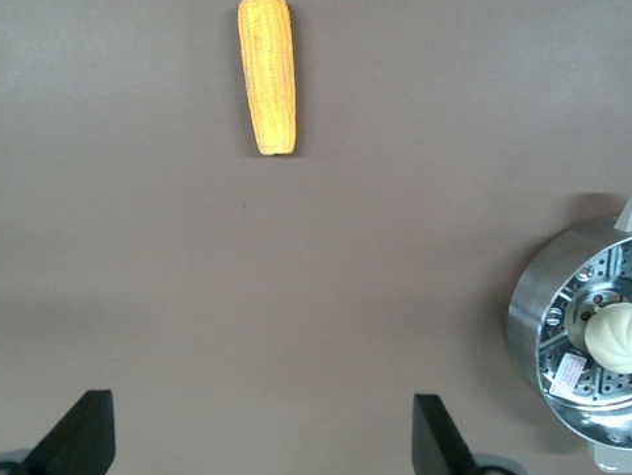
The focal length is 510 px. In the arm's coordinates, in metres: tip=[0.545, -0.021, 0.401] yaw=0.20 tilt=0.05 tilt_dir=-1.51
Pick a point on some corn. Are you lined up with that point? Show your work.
Corn: at (262, 13)
Going straight down, the gripper lands at: (290, 212)
Error right in the picture ~ -0.024 m
Error up in the picture ~ 0.199 m
Picture right, in the arm's axes = (cos(yaw), sin(yaw)) = (cos(0.20), sin(0.20)) = (0.980, 0.199)
Picture up, in the arm's axes = (-sin(yaw), cos(yaw)) = (-0.199, 0.980)
Move = error right * picture right + error up * picture up = -0.024 * (0.980, 0.199) + 0.199 * (-0.199, 0.980) = (-0.063, 0.190) m
New position = tip + move = (0.545, -0.021) + (-0.063, 0.190) = (0.482, 0.169) m
Distance to move = sqrt((-0.063)**2 + 0.190**2) = 0.200 m
Lined up (within 0.02 m)? 0.200 >= 0.02, so no
